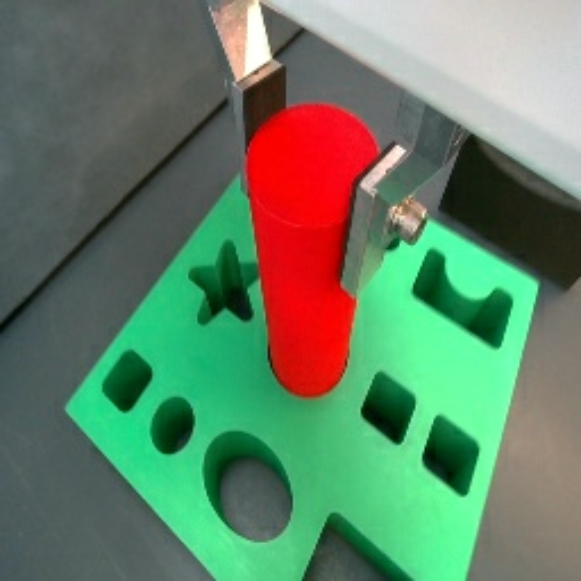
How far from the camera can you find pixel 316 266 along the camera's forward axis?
134 mm

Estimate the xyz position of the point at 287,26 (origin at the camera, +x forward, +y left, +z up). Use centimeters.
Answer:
(44.1, -0.4, 25.1)

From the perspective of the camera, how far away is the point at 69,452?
0.257 m

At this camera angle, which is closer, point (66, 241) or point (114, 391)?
point (114, 391)

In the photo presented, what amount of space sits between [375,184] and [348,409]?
0.428ft

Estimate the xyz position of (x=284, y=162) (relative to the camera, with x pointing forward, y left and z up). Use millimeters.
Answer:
(133, 0, 37)

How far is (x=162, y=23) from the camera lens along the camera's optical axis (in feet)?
1.148

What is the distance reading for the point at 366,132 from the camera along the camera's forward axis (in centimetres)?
13.7

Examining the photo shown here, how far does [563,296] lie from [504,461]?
5.11 inches

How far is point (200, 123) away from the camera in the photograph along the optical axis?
0.389 meters

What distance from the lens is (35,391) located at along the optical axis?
0.910ft

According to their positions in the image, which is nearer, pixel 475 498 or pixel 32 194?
pixel 475 498

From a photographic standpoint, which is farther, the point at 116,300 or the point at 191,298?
the point at 116,300

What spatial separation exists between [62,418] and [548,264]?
40.1 centimetres

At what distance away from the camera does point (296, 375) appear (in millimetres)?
199

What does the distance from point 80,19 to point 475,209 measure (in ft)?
1.212

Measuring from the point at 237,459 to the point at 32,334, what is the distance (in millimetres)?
196

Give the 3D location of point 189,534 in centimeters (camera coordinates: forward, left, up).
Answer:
(18.9, 5.0, -9.7)

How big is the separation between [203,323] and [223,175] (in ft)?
0.502

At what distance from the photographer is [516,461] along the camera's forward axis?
9.70 inches

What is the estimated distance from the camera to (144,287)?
1.029ft

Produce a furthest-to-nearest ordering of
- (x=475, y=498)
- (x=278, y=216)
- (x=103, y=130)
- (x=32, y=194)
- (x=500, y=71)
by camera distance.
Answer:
(x=103, y=130) → (x=32, y=194) → (x=475, y=498) → (x=278, y=216) → (x=500, y=71)

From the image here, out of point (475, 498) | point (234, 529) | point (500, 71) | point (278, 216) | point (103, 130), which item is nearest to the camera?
point (500, 71)
